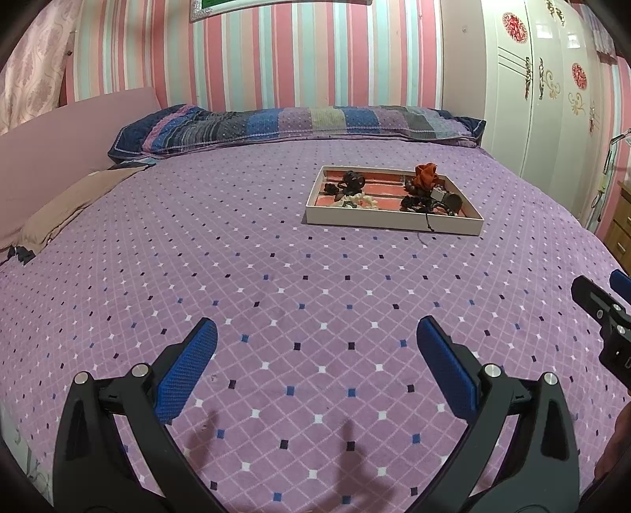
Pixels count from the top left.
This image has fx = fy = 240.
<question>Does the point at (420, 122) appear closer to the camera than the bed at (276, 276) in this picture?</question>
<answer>No.</answer>
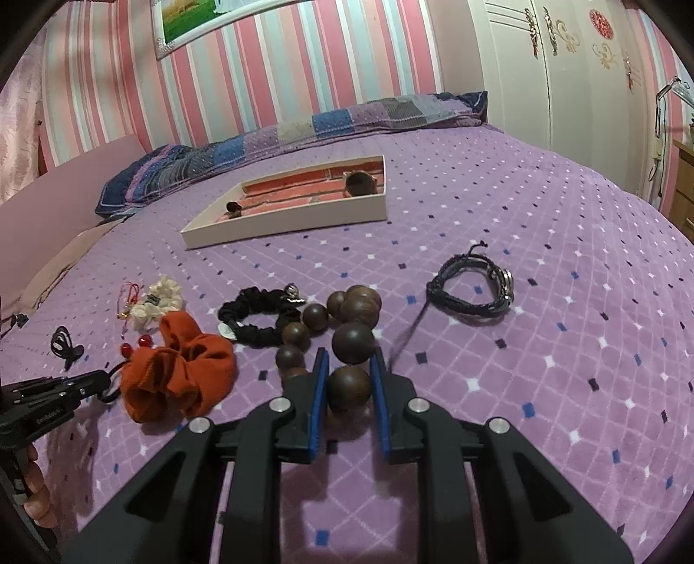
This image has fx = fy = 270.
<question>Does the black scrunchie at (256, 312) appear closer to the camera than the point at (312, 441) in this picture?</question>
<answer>No.</answer>
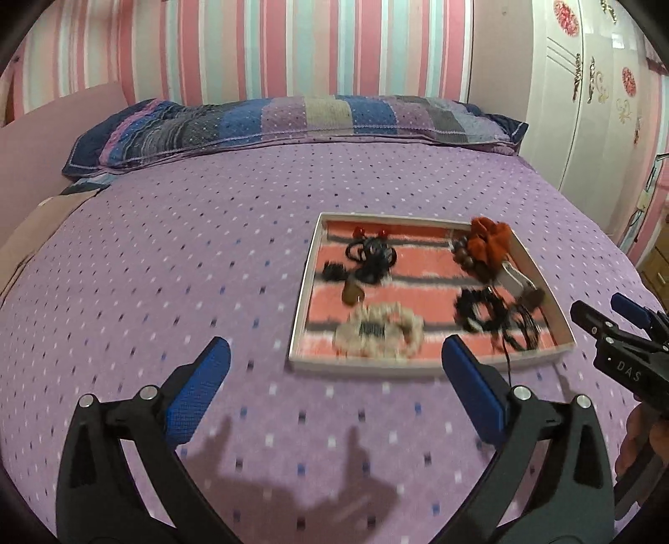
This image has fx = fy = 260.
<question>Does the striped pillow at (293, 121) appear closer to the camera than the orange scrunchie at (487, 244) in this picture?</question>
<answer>No.</answer>
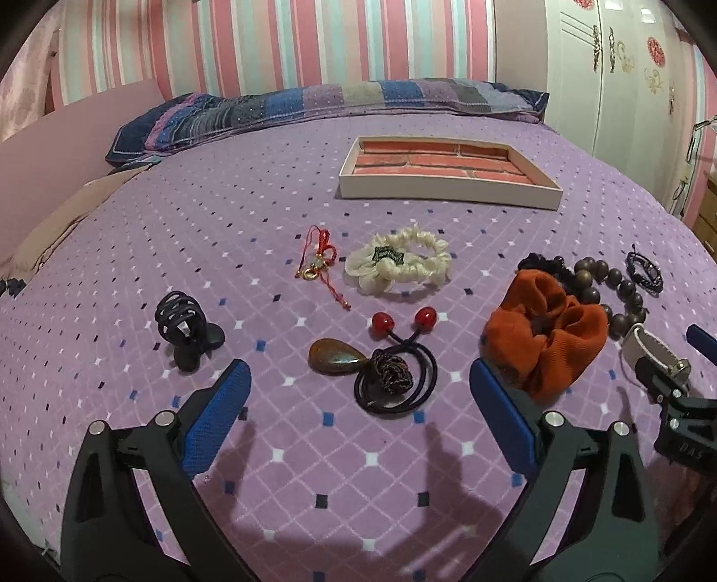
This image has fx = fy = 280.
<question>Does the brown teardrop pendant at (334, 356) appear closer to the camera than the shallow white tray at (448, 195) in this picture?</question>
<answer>Yes.</answer>
